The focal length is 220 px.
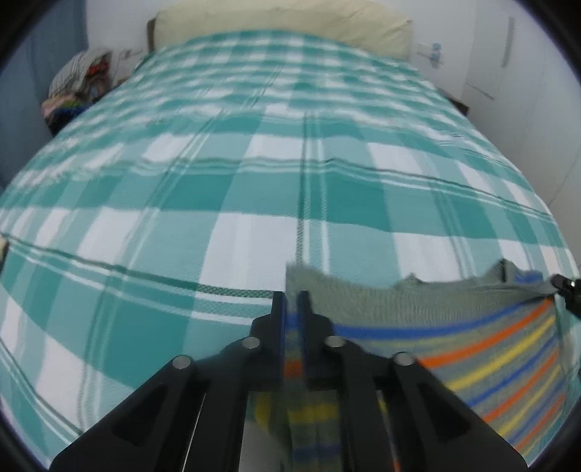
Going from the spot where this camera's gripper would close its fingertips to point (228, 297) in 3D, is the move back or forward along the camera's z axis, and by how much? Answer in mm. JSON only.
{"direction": "forward", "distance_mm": 25}

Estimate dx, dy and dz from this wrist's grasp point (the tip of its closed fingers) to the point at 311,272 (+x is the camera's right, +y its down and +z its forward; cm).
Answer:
(1.9, -0.9, 3.9)

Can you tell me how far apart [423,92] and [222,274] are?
1.045m

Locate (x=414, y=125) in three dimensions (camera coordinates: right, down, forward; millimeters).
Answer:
(279, -249, 386)

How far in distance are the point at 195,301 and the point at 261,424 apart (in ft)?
0.325

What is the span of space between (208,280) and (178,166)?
17.4cm

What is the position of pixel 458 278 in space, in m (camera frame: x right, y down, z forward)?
(0.167, 0.039, 0.169)

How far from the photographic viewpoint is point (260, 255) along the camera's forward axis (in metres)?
0.178

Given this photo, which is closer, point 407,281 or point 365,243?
point 407,281

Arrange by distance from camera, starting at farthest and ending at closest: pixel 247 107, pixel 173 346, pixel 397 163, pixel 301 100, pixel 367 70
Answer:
pixel 367 70
pixel 301 100
pixel 247 107
pixel 397 163
pixel 173 346

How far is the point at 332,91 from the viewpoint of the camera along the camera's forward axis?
1.793ft

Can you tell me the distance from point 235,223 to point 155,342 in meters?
0.122

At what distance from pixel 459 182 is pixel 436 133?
210 mm

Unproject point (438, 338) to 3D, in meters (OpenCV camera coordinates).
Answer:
(0.119, 0.079, 0.133)

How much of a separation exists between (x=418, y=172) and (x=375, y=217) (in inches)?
5.01

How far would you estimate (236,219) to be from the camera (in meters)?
0.200

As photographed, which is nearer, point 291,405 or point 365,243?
point 291,405

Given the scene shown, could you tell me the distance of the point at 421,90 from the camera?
0.688 meters

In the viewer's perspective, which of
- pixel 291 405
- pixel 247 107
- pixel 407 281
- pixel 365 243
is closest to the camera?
pixel 291 405

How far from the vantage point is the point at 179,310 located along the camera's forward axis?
147 millimetres

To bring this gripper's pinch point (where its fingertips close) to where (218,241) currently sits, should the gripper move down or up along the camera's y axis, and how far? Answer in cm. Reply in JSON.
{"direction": "up", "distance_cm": 3.2}

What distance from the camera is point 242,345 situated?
0.073 m

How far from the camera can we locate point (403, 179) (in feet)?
0.819

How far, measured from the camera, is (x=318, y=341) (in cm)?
7.8

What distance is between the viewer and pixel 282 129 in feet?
1.062

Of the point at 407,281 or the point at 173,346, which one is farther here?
the point at 407,281

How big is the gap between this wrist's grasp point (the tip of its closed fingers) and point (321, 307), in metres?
0.032
